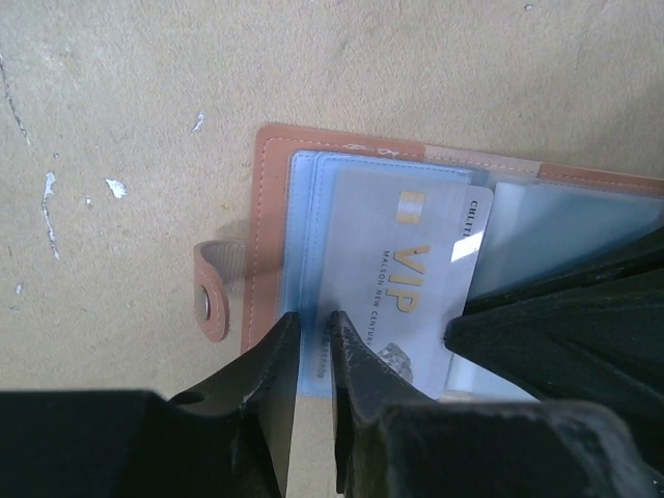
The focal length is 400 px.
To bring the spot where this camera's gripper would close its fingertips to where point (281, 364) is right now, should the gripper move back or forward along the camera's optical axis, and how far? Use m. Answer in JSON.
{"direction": "back", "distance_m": 0.054}

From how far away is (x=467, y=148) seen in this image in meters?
0.146

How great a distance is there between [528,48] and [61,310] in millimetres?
192

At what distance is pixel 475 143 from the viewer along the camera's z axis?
0.479 feet

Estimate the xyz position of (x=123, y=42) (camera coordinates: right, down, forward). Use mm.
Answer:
(-67, -66, 125)

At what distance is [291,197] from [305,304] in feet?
0.127

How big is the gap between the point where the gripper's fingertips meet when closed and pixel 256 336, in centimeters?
2.6

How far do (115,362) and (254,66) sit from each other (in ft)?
0.401

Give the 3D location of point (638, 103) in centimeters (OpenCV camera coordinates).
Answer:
(11.1, -5.5, 14.7)

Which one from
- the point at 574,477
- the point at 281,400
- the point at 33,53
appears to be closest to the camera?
the point at 574,477

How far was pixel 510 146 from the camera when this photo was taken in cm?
14.7

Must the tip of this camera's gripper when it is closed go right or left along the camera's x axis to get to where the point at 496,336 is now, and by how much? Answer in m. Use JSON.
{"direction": "right", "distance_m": 0.063}

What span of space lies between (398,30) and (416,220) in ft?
0.207

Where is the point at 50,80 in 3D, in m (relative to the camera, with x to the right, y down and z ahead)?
(-0.091, -0.054, 0.126)

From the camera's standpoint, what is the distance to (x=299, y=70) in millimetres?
133

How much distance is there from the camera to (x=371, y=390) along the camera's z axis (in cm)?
7.7

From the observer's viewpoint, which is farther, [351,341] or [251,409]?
[351,341]

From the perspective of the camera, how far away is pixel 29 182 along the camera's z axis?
134 millimetres

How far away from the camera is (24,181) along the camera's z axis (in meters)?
0.134

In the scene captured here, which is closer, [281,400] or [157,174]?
[281,400]

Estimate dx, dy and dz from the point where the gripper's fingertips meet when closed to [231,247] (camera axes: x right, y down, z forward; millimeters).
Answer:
(-30, -27, -1)

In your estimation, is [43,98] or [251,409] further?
[43,98]

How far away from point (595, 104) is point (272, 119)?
0.117 m

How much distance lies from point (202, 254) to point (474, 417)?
0.128 metres

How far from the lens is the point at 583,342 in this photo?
0.122m

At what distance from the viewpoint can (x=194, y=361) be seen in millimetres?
160

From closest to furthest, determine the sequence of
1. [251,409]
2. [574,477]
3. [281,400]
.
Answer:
1. [574,477]
2. [251,409]
3. [281,400]
